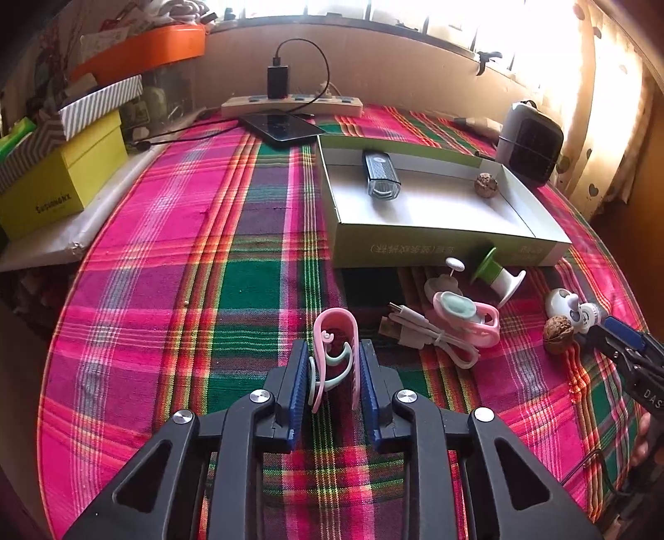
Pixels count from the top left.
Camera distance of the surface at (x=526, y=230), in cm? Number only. 22.4
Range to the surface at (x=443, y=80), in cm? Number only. 44.1
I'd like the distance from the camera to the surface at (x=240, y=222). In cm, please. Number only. 18.4
